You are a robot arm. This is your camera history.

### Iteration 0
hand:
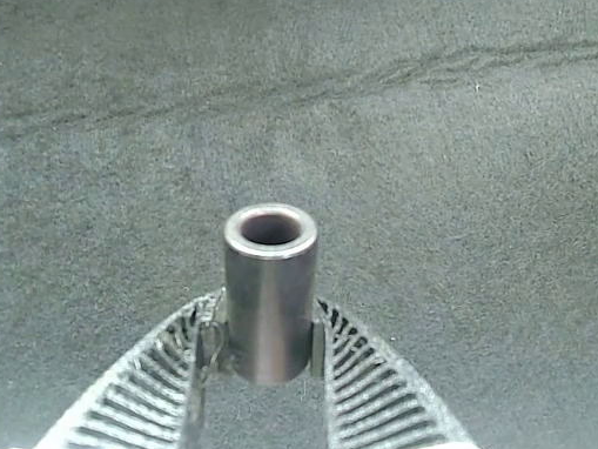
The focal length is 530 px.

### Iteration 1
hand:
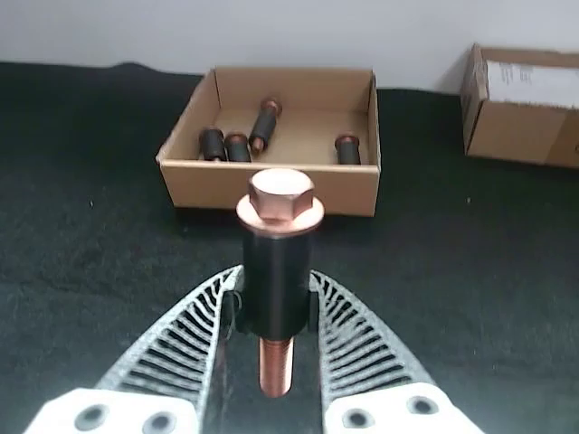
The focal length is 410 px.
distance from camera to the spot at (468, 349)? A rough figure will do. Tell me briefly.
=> Roughly 23 centimeters from the viewpoint.
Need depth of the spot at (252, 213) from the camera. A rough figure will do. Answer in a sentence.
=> That's 10 centimeters.
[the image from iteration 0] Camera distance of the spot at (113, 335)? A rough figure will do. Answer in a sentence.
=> The camera is 19 centimeters from the spot at (113, 335).
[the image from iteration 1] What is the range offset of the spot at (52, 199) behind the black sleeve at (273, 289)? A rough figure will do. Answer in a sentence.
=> That's about 23 centimeters.
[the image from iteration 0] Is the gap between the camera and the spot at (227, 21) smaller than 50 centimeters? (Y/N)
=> Y
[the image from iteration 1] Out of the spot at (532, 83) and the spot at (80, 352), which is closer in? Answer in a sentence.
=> The spot at (80, 352) is nearer the lens.
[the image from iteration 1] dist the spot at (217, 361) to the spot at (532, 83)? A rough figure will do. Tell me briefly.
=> Just about 36 centimeters.
